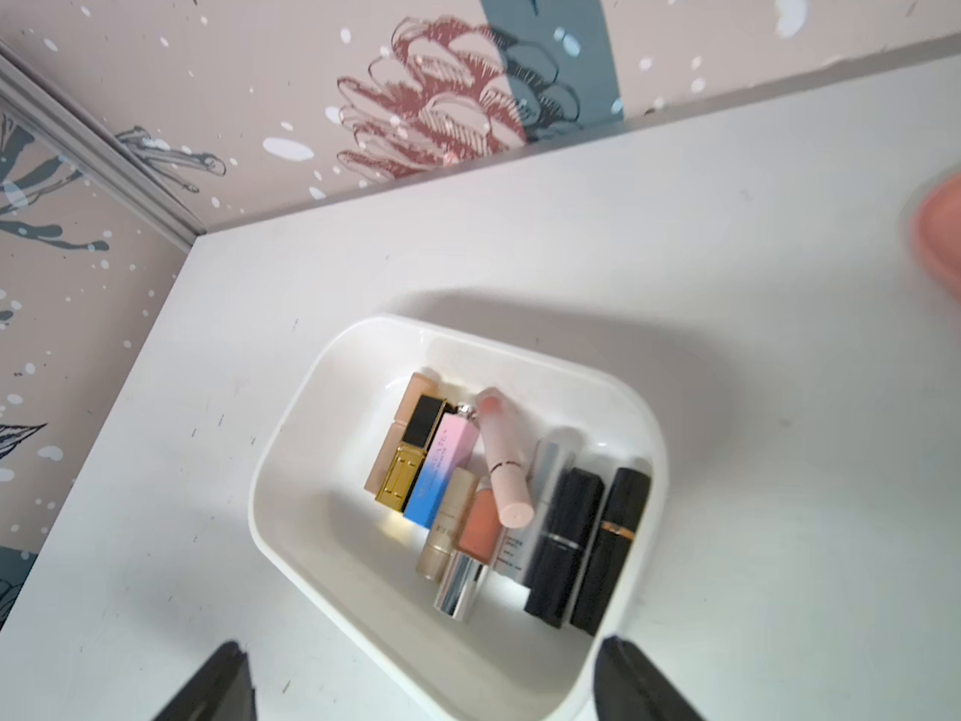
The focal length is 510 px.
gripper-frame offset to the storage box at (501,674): right by 4.3 cm, down by 16.6 cm, forward by 11.4 cm
